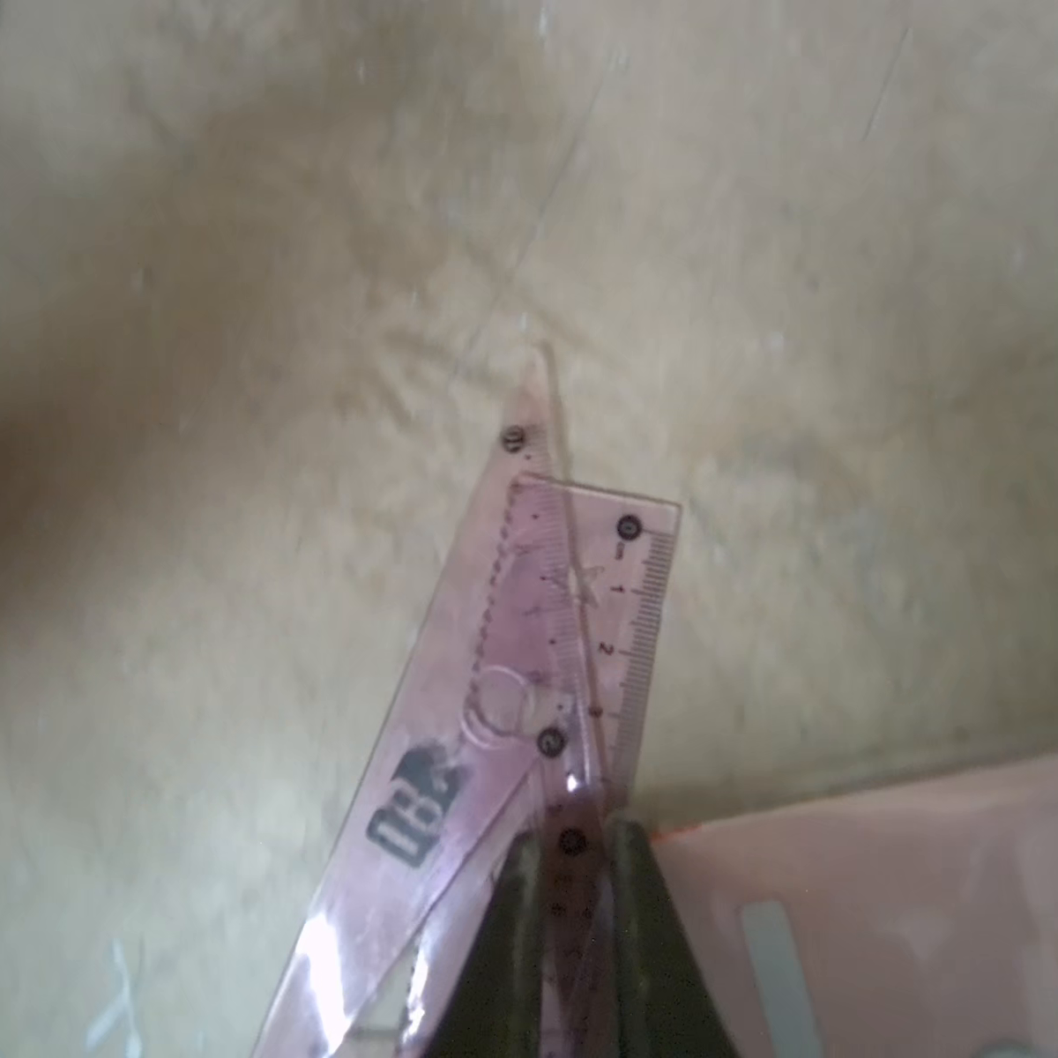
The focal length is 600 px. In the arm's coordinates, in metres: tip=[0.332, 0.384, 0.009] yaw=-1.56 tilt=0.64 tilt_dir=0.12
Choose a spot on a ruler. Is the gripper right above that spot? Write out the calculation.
Ruler: pixel (630, 606)
Going straight down, the gripper lands at: (574, 865)
Gap right in the picture: about 0.009 m
Gap up in the picture: about 0.039 m
Picture right, in the arm's axes = (cos(yaw), sin(yaw)) = (cos(-1.56), sin(-1.56)) = (0.011, -1.000)
Picture up, in the arm's axes = (-sin(yaw), cos(yaw)) = (1.000, 0.011)
Move = gap right * picture right + gap up * picture up = 0.009 * (0.011, -1.000) + 0.039 * (1.000, 0.011) = (0.039, -0.009) m
Goal = tip + move = (0.332, 0.384) + (0.039, -0.009) = (0.371, 0.375) m
Distance to move = sqrt(0.039^2 + (-0.009)^2) = 0.040 m
Lined up (within 0.02 m)? 0.040 >= 0.02, so no
